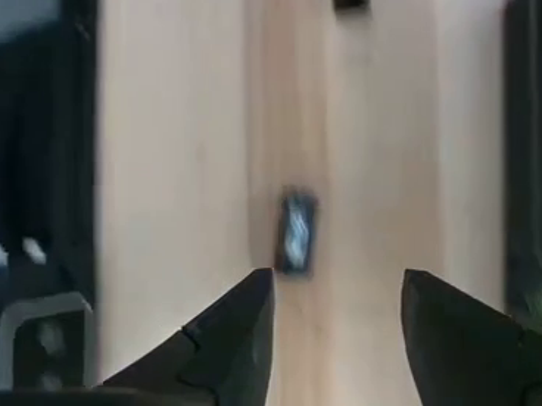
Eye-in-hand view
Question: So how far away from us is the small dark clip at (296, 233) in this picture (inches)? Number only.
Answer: 7.2

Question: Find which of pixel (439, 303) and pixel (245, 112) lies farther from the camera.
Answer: pixel (245, 112)

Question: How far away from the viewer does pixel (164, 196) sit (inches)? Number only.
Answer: 7.7

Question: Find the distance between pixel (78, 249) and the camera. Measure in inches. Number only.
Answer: 7.8

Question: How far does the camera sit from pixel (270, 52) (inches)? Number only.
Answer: 7.6

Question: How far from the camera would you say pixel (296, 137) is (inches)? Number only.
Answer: 7.5

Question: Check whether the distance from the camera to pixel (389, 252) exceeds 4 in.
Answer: Yes

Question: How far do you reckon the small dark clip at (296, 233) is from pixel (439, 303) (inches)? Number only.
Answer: 4.0

